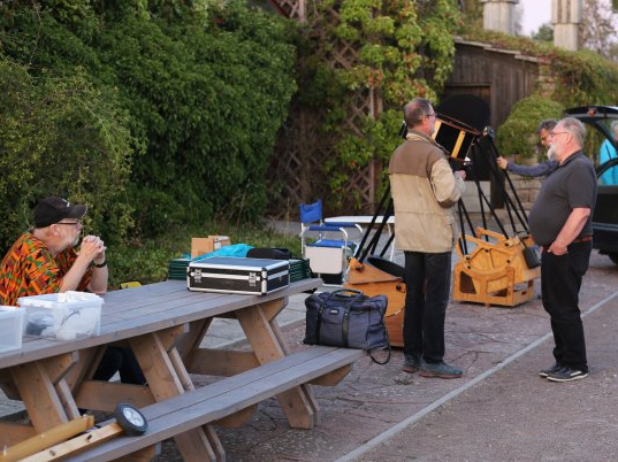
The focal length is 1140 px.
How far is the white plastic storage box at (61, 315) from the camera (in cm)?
518.8
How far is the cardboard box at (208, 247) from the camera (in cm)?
796.5
